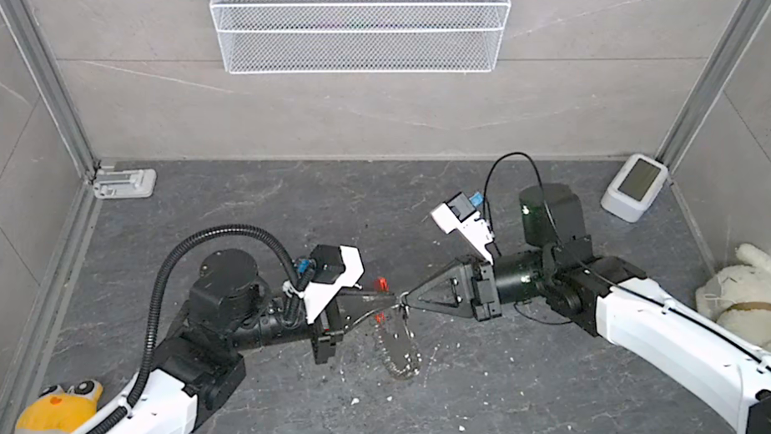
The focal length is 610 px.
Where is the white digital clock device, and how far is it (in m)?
(642, 179), 1.149 m
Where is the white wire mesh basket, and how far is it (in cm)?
(452, 27), 89.9 cm
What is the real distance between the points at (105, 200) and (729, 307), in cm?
109.5
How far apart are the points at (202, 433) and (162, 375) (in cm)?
35.2
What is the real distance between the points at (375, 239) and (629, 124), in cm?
56.4
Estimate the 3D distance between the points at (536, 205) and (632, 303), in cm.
14.8
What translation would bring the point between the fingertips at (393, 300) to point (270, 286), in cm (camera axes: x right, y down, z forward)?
-13.0, -2.6, -8.7
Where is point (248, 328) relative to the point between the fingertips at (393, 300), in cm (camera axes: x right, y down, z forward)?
-15.5, 1.9, -7.2
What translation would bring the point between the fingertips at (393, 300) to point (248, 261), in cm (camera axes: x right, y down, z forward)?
-15.2, -5.2, -9.3
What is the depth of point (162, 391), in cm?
55.8
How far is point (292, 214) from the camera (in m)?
1.152
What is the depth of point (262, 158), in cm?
125.5
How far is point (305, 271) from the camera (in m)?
0.586
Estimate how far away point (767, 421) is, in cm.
44.1
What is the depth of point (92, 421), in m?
0.514
